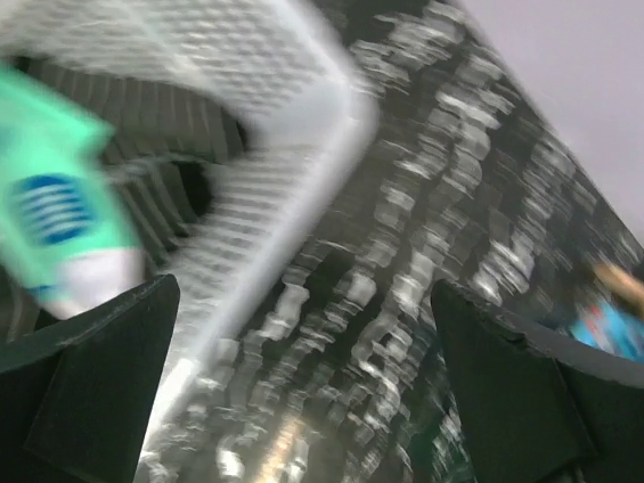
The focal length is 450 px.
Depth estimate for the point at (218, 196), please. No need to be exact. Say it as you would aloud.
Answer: Thirteen inches
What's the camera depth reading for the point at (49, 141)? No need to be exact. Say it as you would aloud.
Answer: Eleven inches
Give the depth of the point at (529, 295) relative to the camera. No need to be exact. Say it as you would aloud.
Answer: Twenty-two inches
